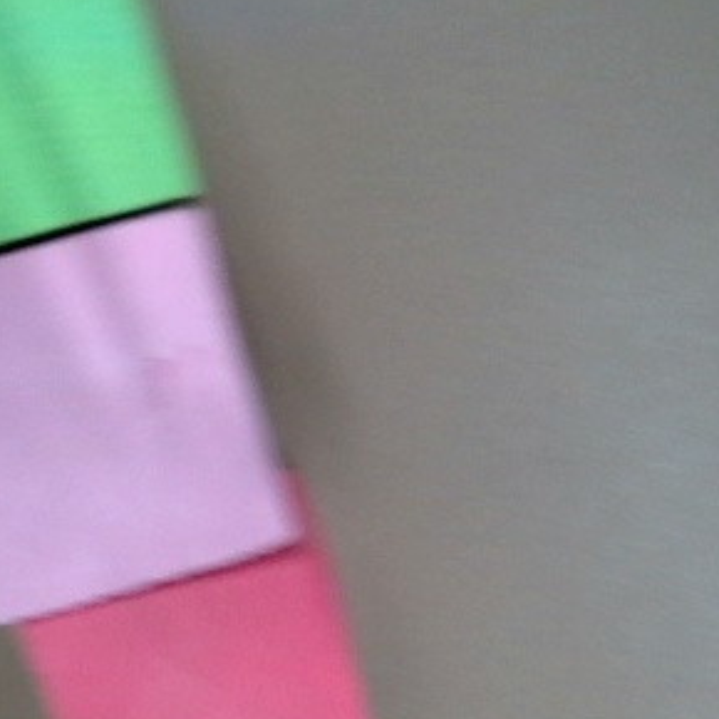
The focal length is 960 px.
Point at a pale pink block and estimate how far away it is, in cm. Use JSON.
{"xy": [65, 380], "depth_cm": 16.8}
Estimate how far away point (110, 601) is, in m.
0.182
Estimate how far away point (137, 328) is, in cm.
16.7
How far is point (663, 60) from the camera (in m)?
0.211
